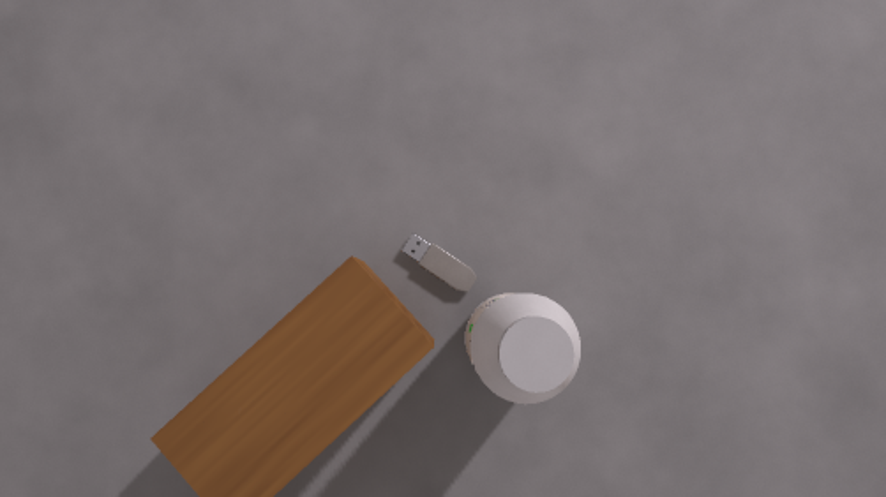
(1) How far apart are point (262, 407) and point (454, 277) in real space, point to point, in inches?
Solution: 5.3 inches
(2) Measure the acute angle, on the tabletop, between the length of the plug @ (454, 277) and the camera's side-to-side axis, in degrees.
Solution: 34°
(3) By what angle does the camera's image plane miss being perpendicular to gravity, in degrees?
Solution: 3°
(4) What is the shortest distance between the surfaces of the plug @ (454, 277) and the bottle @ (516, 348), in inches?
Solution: 0.4 inches
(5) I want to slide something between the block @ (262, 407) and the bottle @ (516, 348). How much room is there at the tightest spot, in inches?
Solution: 0.7 inches
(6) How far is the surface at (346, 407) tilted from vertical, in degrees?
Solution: 90°
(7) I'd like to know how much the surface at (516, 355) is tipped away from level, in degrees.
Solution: 0°
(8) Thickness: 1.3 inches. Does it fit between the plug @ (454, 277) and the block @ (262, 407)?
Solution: No
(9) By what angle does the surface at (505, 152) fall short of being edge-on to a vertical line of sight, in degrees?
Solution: 90°
